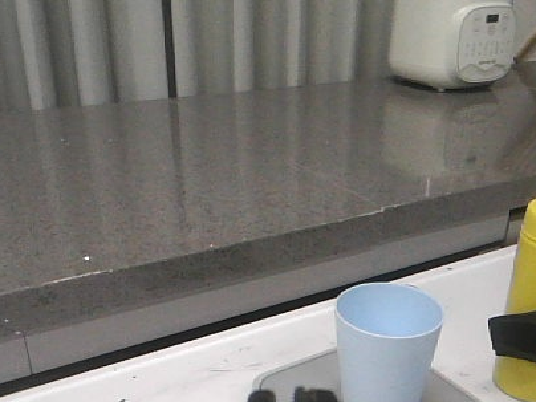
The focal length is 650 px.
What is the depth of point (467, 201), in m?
0.77
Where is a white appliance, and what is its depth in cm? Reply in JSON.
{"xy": [449, 43], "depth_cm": 119.5}
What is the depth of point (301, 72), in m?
1.32
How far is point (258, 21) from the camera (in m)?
1.24
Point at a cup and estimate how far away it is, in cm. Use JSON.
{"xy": [388, 321], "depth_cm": 48.5}
